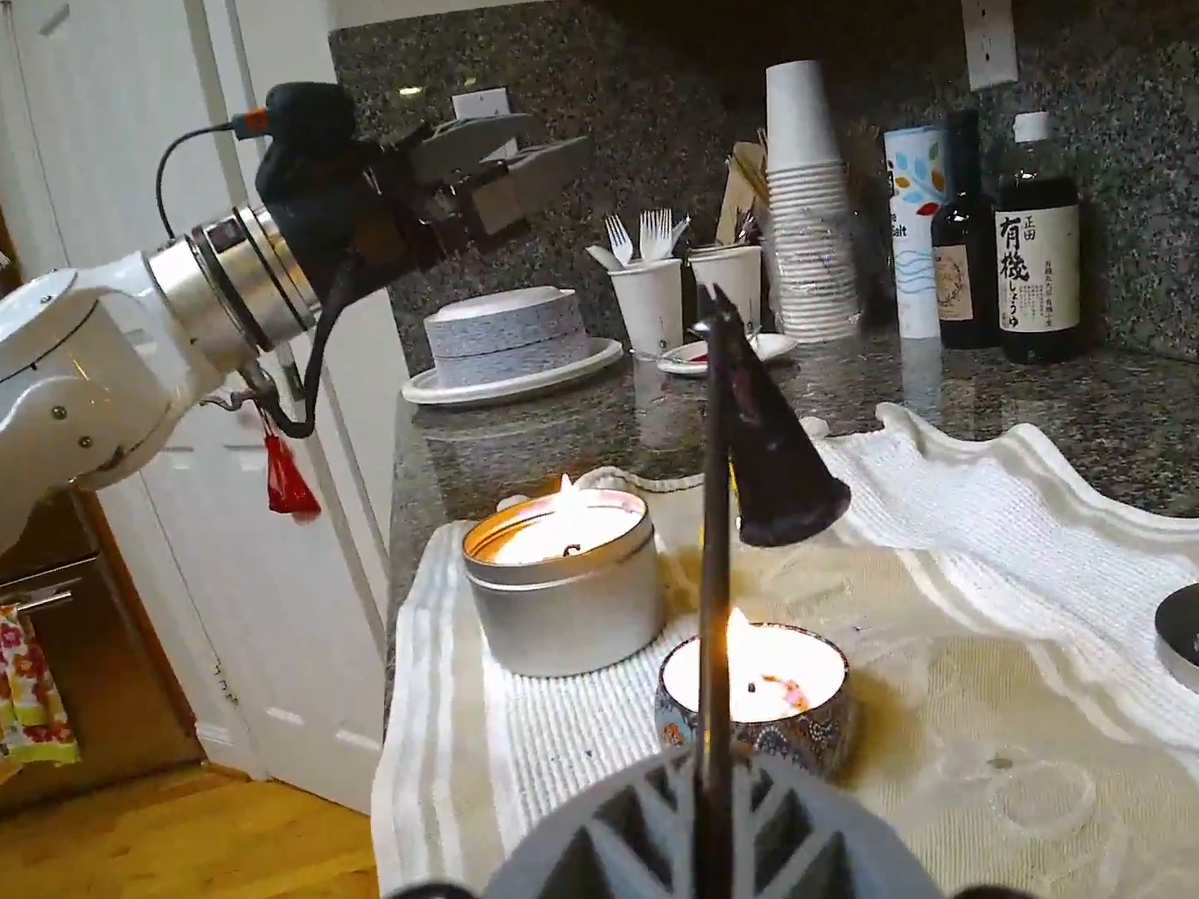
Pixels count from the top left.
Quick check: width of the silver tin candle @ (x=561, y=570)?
~7.5cm.

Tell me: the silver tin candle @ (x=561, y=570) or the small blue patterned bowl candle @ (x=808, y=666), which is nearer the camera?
The small blue patterned bowl candle.

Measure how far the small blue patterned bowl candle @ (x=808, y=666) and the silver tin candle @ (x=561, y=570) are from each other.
~10.3cm.

